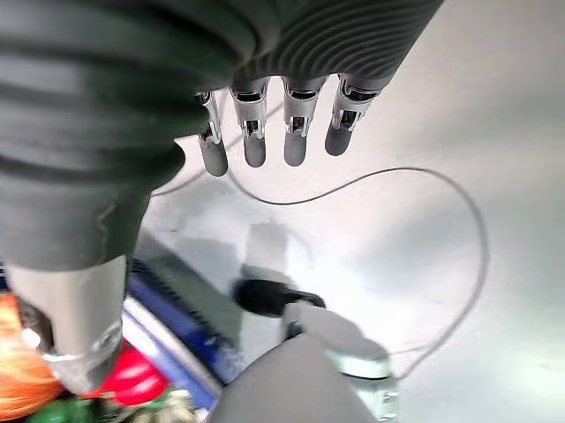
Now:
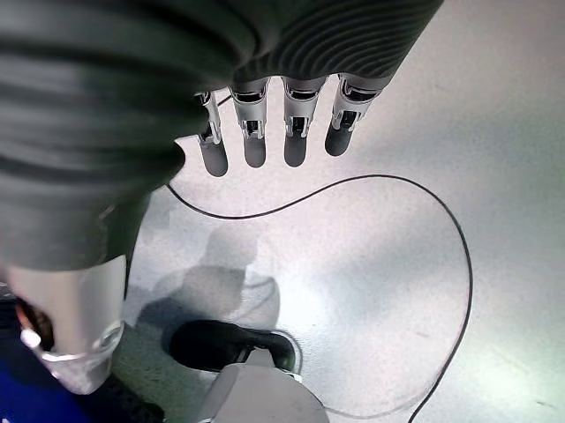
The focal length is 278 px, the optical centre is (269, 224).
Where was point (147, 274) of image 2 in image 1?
[216, 246]
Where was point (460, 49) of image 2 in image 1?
[489, 49]
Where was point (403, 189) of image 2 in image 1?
[427, 180]
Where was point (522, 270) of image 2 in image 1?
[535, 252]
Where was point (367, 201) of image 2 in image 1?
[394, 190]
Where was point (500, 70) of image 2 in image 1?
[527, 67]
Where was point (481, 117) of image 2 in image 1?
[505, 113]
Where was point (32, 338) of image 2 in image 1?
on the gripper
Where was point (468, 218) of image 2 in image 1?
[486, 205]
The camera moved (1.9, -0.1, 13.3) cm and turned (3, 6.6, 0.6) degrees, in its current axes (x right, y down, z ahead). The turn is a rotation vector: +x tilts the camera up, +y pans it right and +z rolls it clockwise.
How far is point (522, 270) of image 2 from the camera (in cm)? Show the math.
In image 1: (535, 252)
Lens distortion: small
Without the rotation = (535, 252) rotated by (-3, -6.6, -0.6) degrees = (481, 261)
Shift in x = 481 - 522 = -41 px
Pixels from centre = 481 - 269 = 212 px
Depth = (focal length * move right - pixels from centre * move ahead) / shift = (278 * 1.9 - 212 * 13.3) / (-41) = (528.2 - 2819.6) / (-41) = -2291.4 / (-41) = 55.9 cm
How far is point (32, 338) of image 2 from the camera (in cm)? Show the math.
In image 1: it moves with the camera, so can't triangulate
Depth by eye ~ 7.2 cm
